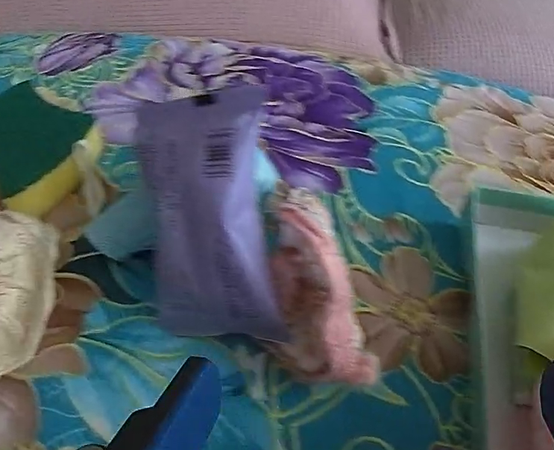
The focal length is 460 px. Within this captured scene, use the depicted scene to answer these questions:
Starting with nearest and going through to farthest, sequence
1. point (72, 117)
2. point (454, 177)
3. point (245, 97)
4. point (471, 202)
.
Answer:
1. point (245, 97)
2. point (471, 202)
3. point (72, 117)
4. point (454, 177)

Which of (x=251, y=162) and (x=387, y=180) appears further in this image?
(x=387, y=180)

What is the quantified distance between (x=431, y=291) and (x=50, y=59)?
341 millimetres

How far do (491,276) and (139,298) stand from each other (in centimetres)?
18.3

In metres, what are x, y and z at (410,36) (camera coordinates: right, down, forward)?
(0.133, -0.202, 0.441)

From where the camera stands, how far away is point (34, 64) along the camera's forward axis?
1.082 feet

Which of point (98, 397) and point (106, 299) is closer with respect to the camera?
point (98, 397)

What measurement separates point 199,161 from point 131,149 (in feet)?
0.431

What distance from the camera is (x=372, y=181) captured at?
0.874 feet

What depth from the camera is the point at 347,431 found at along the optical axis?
180 millimetres

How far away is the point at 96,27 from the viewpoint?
1.257ft

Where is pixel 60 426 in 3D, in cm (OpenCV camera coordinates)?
(-10.1, 8.6, 17.4)

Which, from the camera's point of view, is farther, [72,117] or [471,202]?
[72,117]

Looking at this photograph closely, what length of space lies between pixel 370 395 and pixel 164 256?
106mm

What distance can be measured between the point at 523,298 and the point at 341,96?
0.193m

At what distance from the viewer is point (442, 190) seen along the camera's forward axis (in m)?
0.266

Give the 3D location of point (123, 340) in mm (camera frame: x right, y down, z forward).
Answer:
(-73, 52, 201)

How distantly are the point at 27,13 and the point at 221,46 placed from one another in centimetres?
25.1

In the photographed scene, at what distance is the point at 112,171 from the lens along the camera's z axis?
0.263m

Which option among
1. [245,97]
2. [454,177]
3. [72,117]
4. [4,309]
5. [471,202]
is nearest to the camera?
[245,97]

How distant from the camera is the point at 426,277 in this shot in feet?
0.749

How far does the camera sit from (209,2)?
1.348ft

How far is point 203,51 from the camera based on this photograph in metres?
0.346
